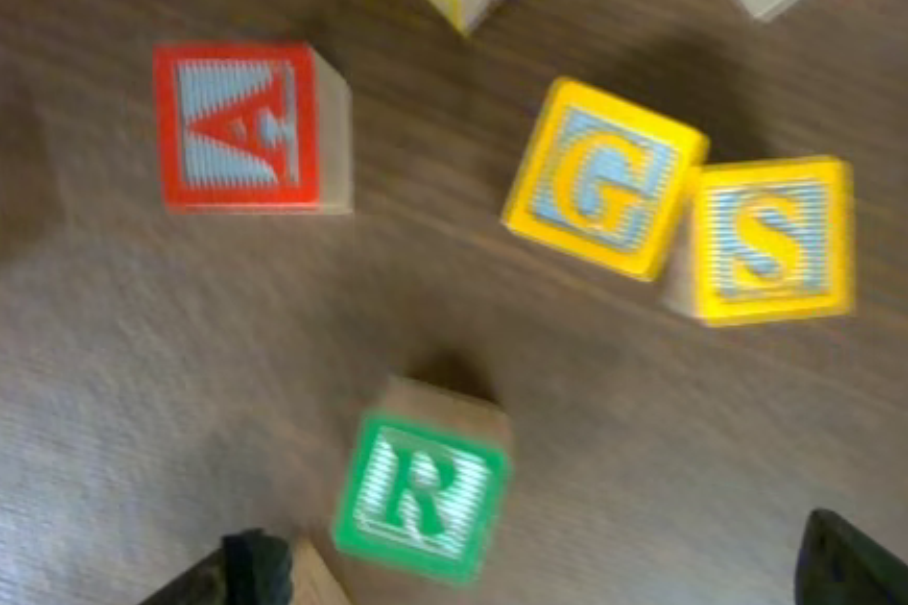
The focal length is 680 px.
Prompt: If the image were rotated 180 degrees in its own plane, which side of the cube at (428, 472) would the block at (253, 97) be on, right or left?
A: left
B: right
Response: B: right

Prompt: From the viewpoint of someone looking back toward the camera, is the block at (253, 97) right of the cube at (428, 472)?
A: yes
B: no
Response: A: yes

